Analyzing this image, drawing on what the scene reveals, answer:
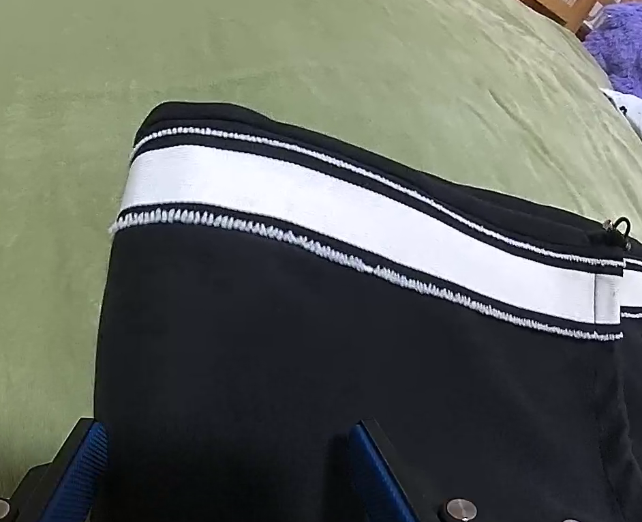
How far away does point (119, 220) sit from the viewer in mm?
153

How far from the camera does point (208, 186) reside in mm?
169

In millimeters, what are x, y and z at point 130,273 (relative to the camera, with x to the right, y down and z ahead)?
(-68, 4, 139)

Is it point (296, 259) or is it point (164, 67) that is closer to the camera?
point (296, 259)

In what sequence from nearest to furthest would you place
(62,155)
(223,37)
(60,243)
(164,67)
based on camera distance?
1. (60,243)
2. (62,155)
3. (164,67)
4. (223,37)

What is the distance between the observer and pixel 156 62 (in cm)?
22.7

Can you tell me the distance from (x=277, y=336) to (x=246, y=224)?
4.9 cm

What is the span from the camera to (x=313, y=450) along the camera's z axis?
12.9 cm

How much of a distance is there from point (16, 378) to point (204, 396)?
2.67 inches

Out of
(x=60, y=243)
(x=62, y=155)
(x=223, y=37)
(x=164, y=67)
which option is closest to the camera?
(x=60, y=243)

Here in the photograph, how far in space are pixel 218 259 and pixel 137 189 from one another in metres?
0.05

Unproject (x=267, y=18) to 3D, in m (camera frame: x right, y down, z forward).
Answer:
(-0.033, -0.201, 0.305)

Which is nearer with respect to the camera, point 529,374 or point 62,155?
point 62,155

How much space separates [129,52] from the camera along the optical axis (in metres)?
0.23

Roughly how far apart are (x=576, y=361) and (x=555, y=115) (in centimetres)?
36.7

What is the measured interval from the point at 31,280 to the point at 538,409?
248 mm

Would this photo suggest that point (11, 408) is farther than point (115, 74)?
No

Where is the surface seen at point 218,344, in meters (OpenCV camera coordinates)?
(-0.034, 0.028, 0.134)

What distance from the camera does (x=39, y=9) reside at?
23.2 centimetres

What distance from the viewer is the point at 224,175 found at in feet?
0.57

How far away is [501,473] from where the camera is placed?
16.2cm

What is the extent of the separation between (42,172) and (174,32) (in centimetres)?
15.7

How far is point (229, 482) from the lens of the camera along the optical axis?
0.367 ft
